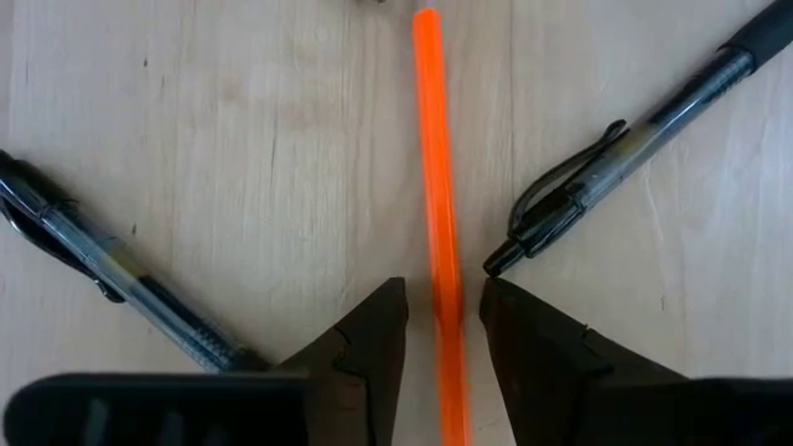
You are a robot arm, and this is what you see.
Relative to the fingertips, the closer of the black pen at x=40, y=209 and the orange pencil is the orange pencil.
